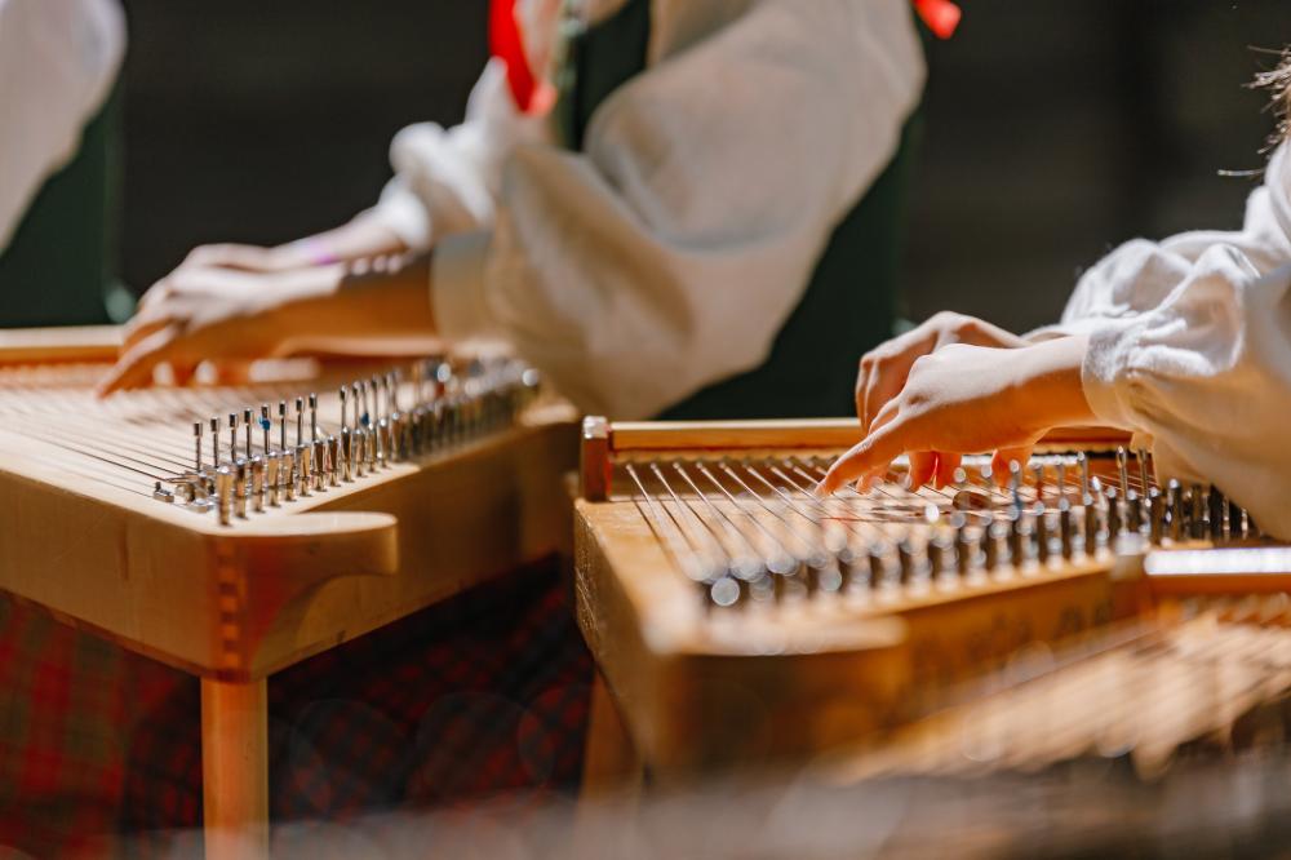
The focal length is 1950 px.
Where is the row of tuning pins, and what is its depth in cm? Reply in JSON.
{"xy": [1002, 533], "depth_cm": 114.1}
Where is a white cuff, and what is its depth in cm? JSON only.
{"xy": [1110, 371], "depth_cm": 124.5}
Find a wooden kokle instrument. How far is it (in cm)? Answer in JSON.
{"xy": [850, 579], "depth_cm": 106.4}
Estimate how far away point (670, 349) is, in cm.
173.9
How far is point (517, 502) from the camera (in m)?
1.597
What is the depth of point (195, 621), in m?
1.214
